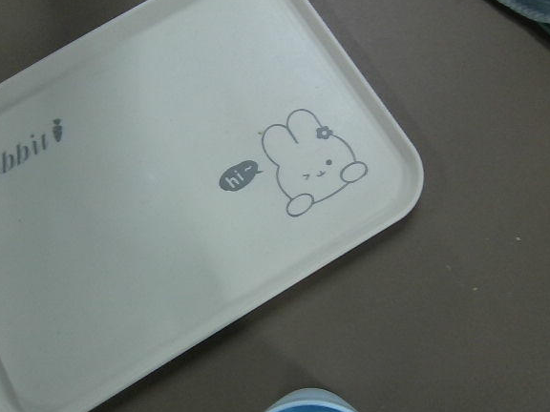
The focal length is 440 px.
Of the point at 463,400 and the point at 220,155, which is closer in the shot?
the point at 463,400

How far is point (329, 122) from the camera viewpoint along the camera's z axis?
294 millimetres

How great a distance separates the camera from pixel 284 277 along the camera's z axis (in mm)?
273

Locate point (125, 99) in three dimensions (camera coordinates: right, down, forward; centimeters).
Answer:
(-10.4, -7.4, 30.9)

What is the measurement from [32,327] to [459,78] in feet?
1.052

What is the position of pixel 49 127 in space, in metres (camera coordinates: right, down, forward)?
(-0.156, -0.055, 0.309)

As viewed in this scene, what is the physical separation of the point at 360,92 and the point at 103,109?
17.7cm

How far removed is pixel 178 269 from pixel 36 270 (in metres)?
0.093

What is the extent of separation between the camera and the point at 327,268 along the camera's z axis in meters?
0.275

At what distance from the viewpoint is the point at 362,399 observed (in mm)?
257

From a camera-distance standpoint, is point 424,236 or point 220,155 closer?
point 424,236

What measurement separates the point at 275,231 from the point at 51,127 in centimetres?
17.3

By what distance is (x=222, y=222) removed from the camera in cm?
28.5

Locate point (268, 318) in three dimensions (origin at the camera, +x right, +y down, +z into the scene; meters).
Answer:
(-0.004, 0.069, 0.271)

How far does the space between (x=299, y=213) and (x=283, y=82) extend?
3.63 inches

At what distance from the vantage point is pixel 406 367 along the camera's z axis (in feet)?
0.848

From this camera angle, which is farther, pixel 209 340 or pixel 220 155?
pixel 220 155

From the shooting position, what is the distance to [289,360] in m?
0.265

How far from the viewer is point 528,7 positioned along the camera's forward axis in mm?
292

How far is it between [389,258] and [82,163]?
212 millimetres

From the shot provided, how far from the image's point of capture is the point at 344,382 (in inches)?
10.22
